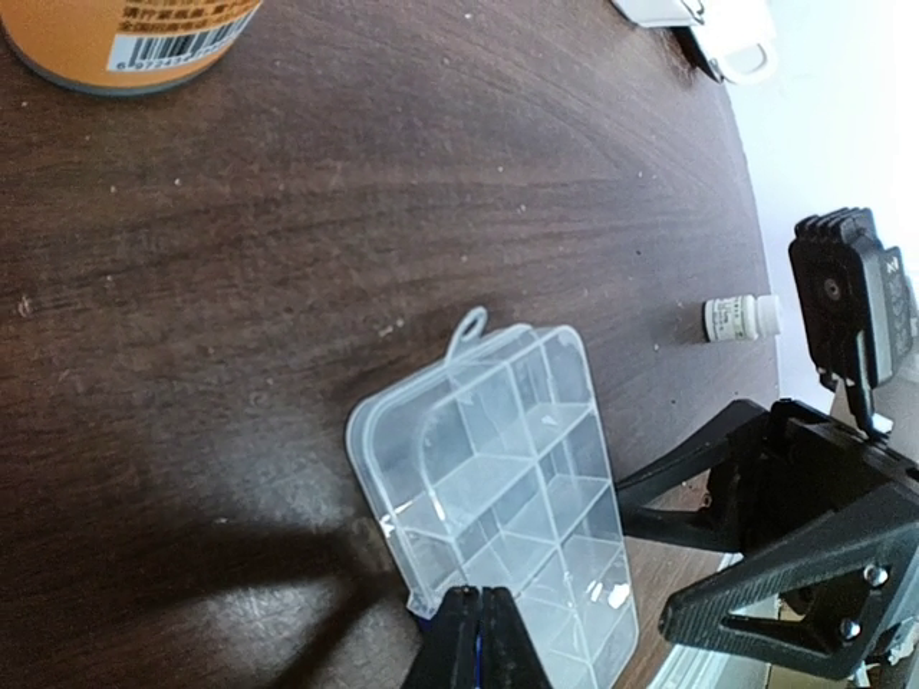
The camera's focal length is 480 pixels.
**Question:** The distance from the gripper fingertips to the orange bottle is what? In inches, please. Round it. Just the number.
**Answer:** 5

